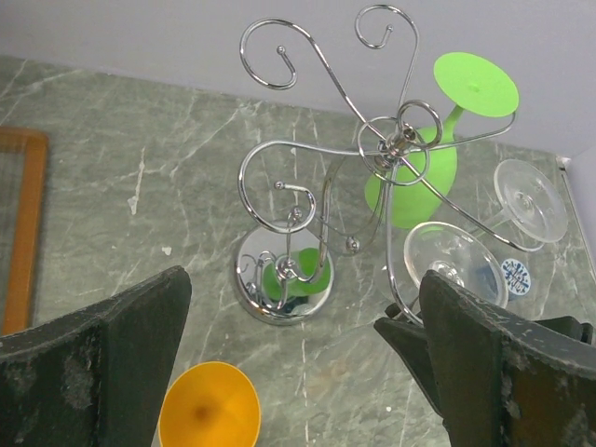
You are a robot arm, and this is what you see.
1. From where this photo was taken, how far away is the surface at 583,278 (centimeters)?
73.4 cm
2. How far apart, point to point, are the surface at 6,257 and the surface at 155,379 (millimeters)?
459 mm
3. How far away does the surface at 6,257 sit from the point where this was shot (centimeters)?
47.5 cm
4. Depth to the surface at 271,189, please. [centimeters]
61.2 cm
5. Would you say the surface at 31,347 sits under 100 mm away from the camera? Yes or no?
yes
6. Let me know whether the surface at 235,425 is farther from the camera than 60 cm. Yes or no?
no
